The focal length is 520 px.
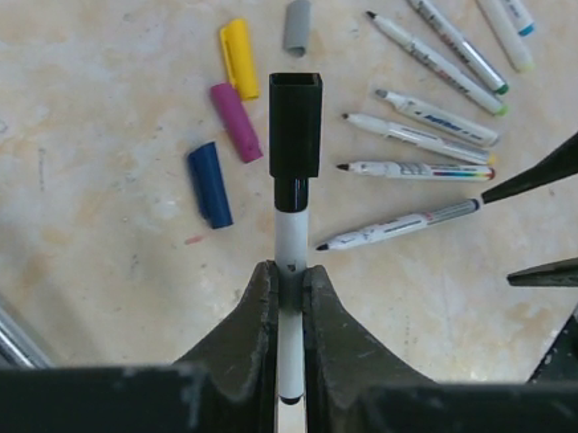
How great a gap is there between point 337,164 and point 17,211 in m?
0.165

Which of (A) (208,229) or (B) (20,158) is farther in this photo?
(A) (208,229)

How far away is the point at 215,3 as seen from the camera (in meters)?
0.272

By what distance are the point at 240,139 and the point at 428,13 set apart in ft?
0.590

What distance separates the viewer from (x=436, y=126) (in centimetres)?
34.4

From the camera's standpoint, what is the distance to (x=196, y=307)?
9.74 inches

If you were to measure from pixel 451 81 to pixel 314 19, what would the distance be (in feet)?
0.382

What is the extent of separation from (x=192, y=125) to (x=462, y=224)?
0.647 ft

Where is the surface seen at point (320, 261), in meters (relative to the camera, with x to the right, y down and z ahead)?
(0.017, 0.025, 0.288)

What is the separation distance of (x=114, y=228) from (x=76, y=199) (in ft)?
0.068

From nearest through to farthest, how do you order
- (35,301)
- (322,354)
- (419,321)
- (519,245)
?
(322,354), (35,301), (419,321), (519,245)

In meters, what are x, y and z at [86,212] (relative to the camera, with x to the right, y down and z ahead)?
(-0.088, -0.002, 0.226)

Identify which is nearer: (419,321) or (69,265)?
(69,265)

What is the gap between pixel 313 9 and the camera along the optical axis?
306 millimetres

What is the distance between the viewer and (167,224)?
9.65 inches

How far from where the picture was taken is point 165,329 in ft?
0.783

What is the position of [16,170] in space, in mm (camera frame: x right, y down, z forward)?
(-113, -19, 214)

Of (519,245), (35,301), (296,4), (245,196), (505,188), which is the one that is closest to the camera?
(35,301)

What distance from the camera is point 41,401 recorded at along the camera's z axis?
3.4 cm

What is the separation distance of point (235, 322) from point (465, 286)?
11.01 inches

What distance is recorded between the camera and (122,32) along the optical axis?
0.801ft

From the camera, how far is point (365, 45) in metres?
0.325
